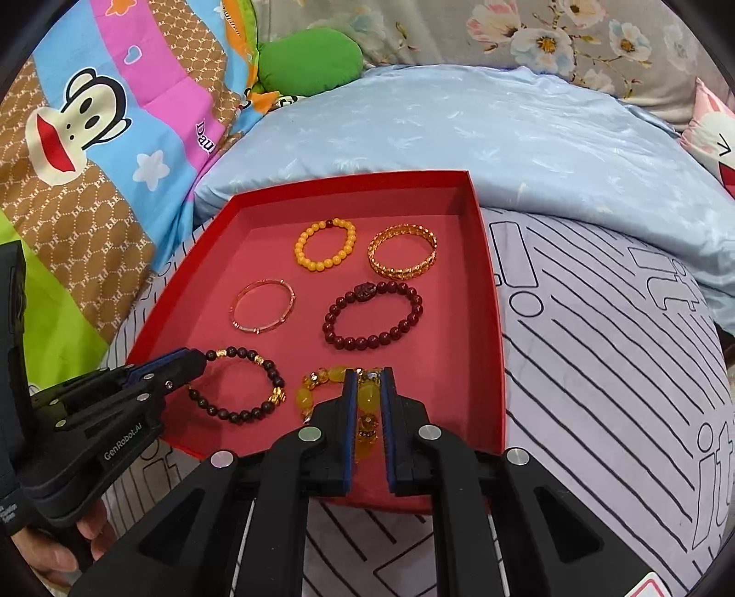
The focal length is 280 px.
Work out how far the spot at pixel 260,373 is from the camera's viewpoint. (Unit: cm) The spot at pixel 260,373 sits about 18.4 cm away.
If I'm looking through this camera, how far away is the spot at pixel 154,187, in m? It's 0.290 m away.
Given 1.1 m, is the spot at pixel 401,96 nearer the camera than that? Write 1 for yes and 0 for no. 1
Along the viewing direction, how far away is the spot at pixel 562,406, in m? It's about 0.132 m away.
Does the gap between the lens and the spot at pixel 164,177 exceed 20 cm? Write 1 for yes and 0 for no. 1
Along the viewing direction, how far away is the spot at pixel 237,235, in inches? Somewhere near 10.9 in.
